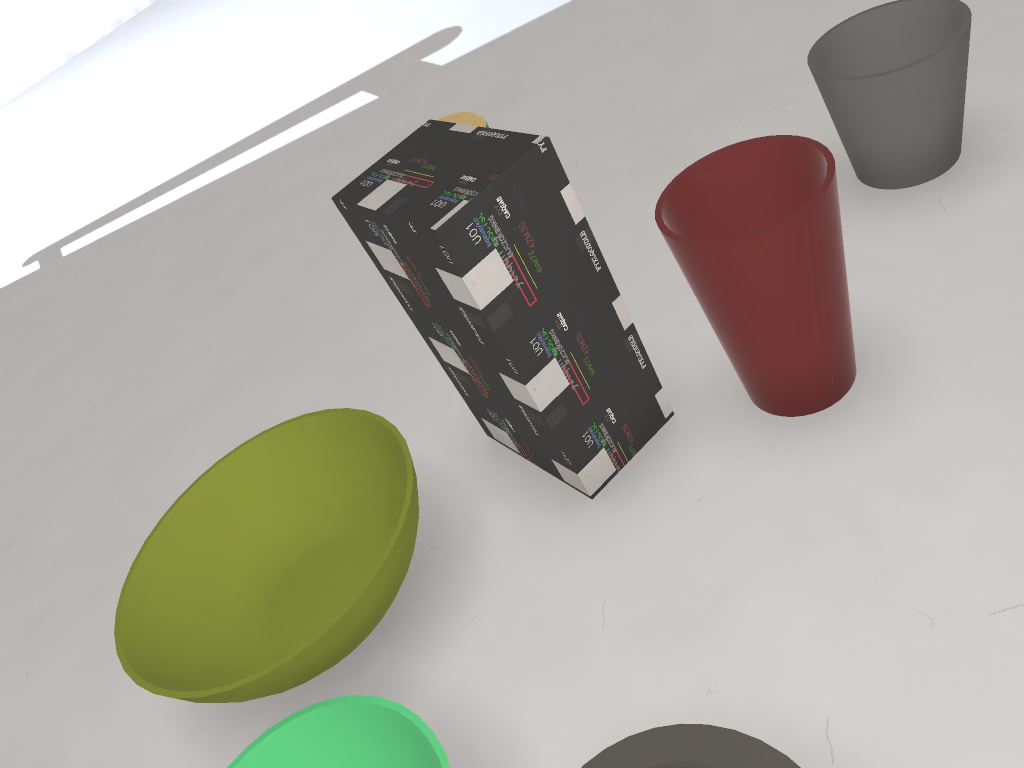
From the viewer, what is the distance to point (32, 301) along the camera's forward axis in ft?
3.300

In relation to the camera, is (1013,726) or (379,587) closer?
(1013,726)

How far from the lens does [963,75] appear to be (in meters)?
0.453

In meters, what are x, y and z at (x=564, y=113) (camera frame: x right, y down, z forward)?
(0.045, -0.233, 0.754)

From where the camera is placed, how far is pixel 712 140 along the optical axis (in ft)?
2.028

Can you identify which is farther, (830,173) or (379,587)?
(379,587)

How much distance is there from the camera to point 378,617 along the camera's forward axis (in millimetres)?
393

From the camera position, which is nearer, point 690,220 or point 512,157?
point 512,157

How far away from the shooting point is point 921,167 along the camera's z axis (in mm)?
480

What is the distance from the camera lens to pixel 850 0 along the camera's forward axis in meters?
0.679

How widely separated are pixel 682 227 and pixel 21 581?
499 mm

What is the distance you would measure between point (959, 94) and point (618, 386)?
243 millimetres

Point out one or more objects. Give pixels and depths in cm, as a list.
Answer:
- bowl [272, 561]: 48.5 cm
- box [511, 295]: 35.8 cm

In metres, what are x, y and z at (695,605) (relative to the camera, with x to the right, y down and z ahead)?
(0.076, 0.091, 0.361)

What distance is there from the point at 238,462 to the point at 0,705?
0.669ft

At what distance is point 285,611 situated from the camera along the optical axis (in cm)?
45.7

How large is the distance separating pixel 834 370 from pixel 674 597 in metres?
0.124

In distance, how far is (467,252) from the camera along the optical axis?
339 millimetres
